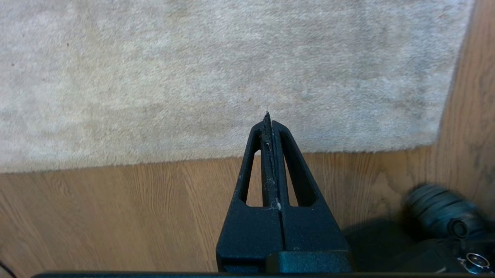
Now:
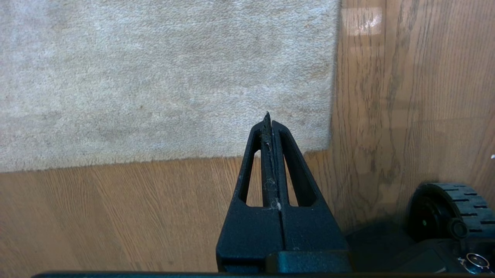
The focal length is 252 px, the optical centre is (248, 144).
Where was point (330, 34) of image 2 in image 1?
[463, 25]
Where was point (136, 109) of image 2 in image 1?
[244, 102]
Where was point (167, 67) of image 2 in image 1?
[285, 58]
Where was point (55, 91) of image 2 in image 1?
[161, 83]
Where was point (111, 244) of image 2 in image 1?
[189, 241]
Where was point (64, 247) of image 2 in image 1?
[139, 244]
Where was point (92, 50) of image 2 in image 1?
[208, 40]
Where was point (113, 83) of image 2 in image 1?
[224, 74]
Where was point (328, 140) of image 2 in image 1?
[437, 135]
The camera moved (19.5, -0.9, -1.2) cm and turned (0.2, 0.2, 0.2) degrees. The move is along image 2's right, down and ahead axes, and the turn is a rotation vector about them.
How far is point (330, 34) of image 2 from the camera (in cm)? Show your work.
Same point in image 1: (463, 25)
Lens distortion: small
With the camera's turn undone = (463, 25) rotated by (-0.2, -0.2, -0.2) degrees = (461, 26)
Disparity in x = 461 - 330 = 131 px
Pixels from centre = 461 - 248 = 213 px
Depth = (focal length * move right - pixels from centre * move ahead) / disparity = (252 * 19.5 - 213 * (-1.2)) / 131 = (4914 - (-255.6)) / 131 = 5169.6 / 131 = 39.5 cm
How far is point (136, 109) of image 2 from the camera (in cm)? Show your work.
Same point in image 1: (244, 102)
Lens distortion: small
With the camera's turn undone = (244, 102) rotated by (-0.2, -0.2, -0.2) degrees = (243, 103)
Disparity in x = 243 - 136 = 107 px
Pixels from centre = 243 - 248 = -5 px
Depth = (focal length * move right - pixels from centre * move ahead) / disparity = (252 * 19.5 - (-5) * (-1.2)) / 107 = (4914 - 6) / 107 = 4908 / 107 = 45.9 cm
